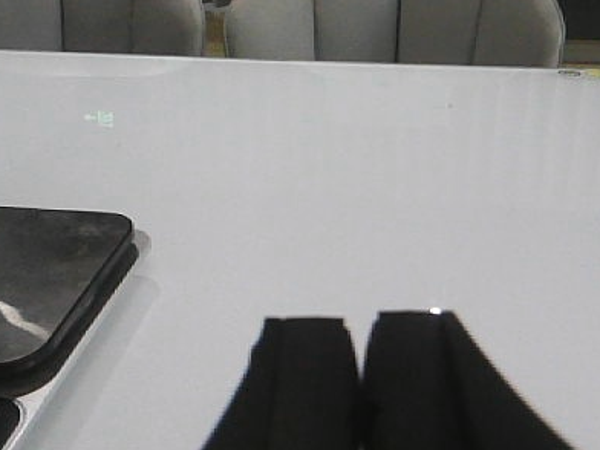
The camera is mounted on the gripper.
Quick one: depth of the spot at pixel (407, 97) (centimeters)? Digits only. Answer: 76.3
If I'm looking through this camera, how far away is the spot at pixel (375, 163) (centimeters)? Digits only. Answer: 62.4
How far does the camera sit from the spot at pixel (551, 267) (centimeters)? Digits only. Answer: 48.1
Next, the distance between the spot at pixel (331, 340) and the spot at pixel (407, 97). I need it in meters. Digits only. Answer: 0.678
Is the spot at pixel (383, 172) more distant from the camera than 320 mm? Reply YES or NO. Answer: YES.
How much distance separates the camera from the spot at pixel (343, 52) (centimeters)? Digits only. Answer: 113.9
